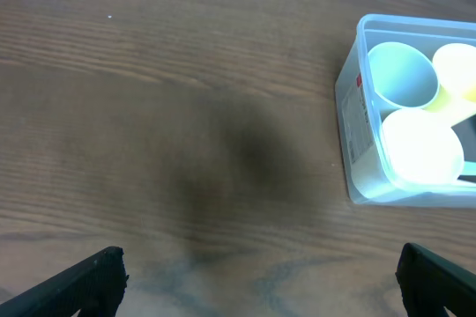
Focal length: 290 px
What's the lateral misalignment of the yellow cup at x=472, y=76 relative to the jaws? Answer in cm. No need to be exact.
It's 23 cm to the right.
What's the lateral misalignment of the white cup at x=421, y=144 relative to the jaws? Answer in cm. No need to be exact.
It's 14 cm to the right.
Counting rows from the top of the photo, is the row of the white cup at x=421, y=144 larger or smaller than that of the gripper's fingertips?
The row number is smaller for the white cup at x=421, y=144.
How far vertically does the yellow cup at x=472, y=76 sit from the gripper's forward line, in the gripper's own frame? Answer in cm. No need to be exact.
Nudge it 2 cm up.
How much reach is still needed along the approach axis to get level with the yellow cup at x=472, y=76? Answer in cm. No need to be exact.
Something like 24 cm.
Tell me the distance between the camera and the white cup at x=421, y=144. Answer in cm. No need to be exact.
24 cm or so.
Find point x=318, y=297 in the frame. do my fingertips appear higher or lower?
The fingertips are higher in the frame.
